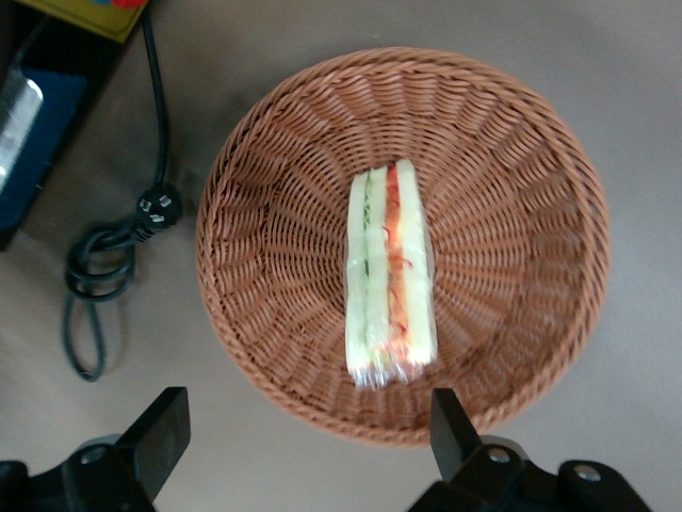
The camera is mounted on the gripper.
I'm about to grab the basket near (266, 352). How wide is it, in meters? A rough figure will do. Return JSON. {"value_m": 0.29}
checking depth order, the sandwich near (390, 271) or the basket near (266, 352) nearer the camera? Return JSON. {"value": "sandwich"}
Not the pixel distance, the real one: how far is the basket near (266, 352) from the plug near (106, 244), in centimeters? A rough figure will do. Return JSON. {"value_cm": 18}
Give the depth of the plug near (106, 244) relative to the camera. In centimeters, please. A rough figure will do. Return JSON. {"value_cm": 37}
